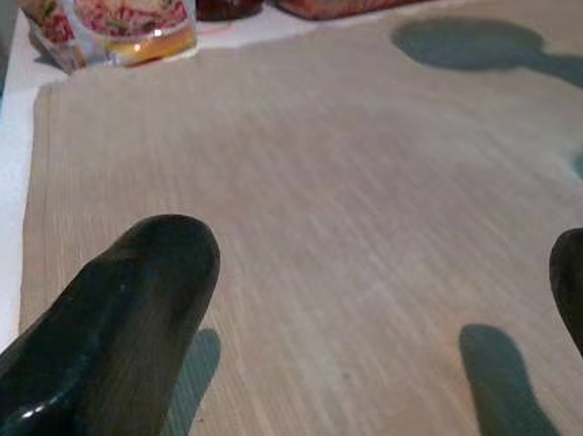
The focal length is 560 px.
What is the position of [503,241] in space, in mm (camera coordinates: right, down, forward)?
(70, 8, 179)

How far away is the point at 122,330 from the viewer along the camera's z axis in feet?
0.228

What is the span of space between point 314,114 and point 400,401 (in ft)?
0.569

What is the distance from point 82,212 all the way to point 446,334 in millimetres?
149

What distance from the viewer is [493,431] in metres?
0.125

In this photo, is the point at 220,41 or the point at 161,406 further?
the point at 220,41

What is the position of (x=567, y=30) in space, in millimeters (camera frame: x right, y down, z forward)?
(181, -123, 344)

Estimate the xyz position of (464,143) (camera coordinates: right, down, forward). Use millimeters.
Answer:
(76, -32, 237)

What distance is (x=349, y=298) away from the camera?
0.167 metres

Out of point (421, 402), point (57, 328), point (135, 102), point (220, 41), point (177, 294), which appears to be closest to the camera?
point (57, 328)

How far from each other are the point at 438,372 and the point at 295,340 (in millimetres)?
40

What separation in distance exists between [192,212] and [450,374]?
116mm

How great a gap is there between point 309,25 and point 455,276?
0.301m

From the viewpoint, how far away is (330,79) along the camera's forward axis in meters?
0.316

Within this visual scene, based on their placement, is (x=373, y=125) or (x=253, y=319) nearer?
(x=253, y=319)

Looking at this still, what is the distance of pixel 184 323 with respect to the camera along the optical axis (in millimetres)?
92

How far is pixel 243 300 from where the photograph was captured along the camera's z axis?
171mm

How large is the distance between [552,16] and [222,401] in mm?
357

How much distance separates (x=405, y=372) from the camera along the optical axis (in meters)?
0.142

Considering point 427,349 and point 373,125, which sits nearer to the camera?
point 427,349

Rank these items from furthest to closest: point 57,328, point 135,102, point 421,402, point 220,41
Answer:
1. point 220,41
2. point 135,102
3. point 421,402
4. point 57,328

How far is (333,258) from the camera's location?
183 millimetres

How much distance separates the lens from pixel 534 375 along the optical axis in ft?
0.445
